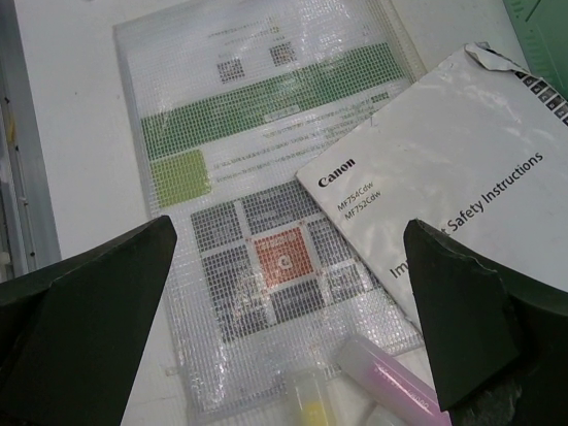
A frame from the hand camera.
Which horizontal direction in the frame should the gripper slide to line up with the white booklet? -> right
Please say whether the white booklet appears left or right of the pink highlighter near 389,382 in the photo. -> right
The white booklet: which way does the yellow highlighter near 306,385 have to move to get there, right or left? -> right
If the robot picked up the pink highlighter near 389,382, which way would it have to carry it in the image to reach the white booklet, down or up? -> up
